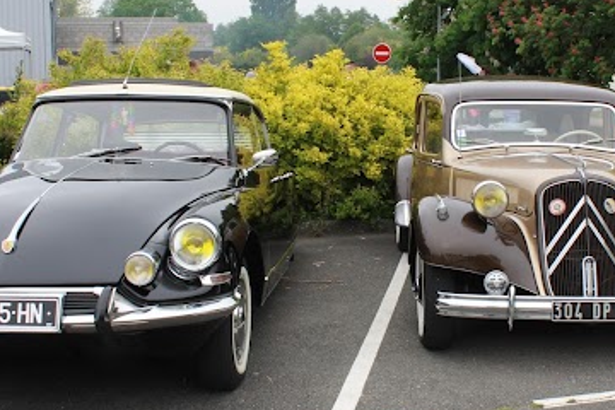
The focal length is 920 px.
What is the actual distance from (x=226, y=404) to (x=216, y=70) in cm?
689

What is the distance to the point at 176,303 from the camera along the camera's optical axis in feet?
14.6

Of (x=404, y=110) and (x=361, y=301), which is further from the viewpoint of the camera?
(x=404, y=110)

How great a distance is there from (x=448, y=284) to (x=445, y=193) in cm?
116

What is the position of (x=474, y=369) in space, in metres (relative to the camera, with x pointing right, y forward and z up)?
(0.98, 5.39, -0.97)

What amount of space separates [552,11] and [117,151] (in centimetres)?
1994

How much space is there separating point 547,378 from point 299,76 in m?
5.99

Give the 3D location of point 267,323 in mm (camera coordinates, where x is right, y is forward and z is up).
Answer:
(-278, 6474, -832)

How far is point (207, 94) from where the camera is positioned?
6196 mm

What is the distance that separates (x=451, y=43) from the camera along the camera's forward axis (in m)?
31.4

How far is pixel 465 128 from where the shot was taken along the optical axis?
6966mm

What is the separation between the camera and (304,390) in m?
5.06

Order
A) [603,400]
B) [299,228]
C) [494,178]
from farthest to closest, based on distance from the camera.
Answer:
[299,228] → [494,178] → [603,400]

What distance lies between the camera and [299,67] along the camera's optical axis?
35.7 feet

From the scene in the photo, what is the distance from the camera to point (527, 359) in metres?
5.56

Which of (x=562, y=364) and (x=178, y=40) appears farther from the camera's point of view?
(x=178, y=40)

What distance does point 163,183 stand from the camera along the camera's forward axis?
529cm

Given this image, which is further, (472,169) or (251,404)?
(472,169)

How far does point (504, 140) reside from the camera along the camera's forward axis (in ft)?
22.4

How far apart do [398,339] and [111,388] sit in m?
1.95

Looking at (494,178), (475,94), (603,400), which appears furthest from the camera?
(475,94)

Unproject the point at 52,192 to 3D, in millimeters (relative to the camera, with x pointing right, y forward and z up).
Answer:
(-1380, 5057, 71)

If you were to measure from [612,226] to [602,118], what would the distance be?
1669 mm
